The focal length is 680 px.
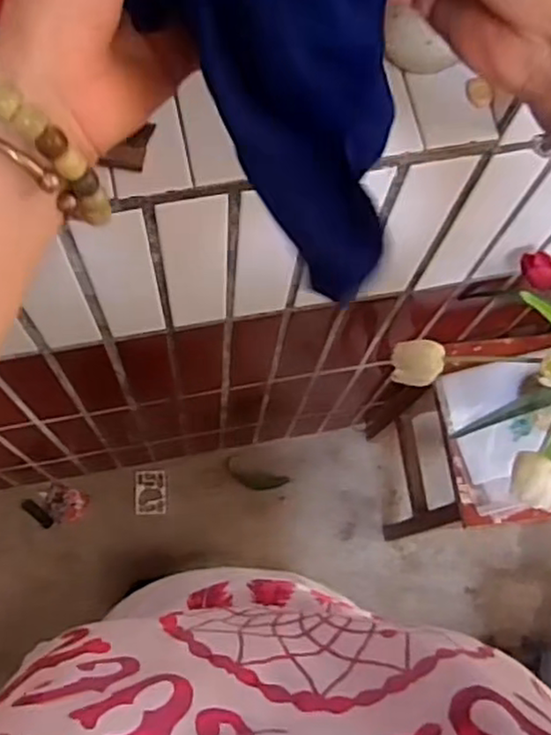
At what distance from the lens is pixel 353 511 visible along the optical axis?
4.365ft

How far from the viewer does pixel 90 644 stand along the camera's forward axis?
0.298m

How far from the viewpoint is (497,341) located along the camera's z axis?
1.013 m

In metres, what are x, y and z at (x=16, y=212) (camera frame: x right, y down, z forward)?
(-0.106, -0.062, 0.267)

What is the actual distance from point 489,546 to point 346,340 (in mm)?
478

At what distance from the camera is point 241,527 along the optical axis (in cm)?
130.5

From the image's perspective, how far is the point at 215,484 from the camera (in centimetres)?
131.6

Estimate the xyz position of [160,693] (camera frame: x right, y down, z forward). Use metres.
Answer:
(-0.046, 0.127, 0.259)

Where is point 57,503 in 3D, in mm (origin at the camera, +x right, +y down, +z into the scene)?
(-429, 266, 1282)

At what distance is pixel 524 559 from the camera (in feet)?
4.442

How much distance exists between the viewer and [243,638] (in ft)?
1.021

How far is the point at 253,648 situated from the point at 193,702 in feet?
0.154

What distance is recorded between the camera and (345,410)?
4.354ft

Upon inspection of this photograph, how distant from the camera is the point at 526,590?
1301 mm

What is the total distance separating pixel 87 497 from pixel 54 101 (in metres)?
1.133

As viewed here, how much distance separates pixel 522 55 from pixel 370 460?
3.701 ft

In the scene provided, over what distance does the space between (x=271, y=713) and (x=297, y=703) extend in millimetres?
13
